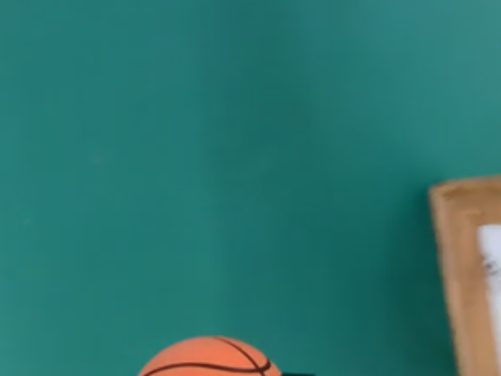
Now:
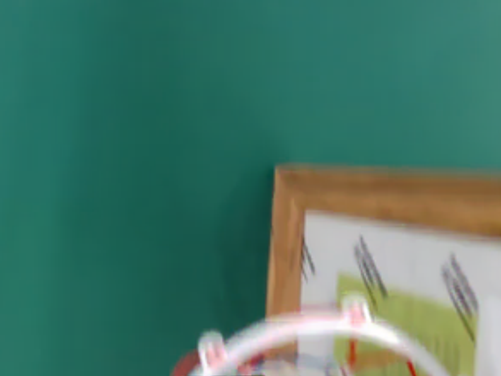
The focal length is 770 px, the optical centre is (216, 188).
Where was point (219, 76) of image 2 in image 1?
[351, 109]
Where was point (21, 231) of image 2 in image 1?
[189, 312]
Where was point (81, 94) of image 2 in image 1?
[217, 161]
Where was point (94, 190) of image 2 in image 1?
[253, 253]
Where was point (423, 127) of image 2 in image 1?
out of view
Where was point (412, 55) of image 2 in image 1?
out of view
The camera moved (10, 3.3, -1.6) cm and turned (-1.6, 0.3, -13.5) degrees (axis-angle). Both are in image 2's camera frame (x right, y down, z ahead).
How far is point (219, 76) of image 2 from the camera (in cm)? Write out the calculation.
Match in image 1: (351, 109)
Lens distortion: small
Without the rotation = (351, 109) rotated by (1.6, -0.3, 13.5) degrees = (364, 121)
Disparity in x = 364 − 219 = 145 px
Pixels from centre = 364 − 216 = 148 px
Depth = (focal length × move right − pixels from centre × move ahead) / disparity = (770 × 10 − 148 × (-1.6)) / 145 = (7700 − (-236.8)) / 145 = 7936.8 / 145 = 54.7 cm
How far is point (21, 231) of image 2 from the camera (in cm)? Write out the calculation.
Match in image 1: (189, 312)
Lens distortion: small
Without the rotation = (189, 312) rotated by (1.6, -0.3, 13.5) degrees = (160, 280)
Disparity in x = 160 − 21 = 139 px
Pixels from centre = 160 − 216 = -56 px
Depth = (focal length × move right − pixels from centre × move ahead) / disparity = (770 × 10 − (-56) × (-1.6)) / 139 = (7700 − 89.6) / 139 = 7610.4 / 139 = 54.8 cm
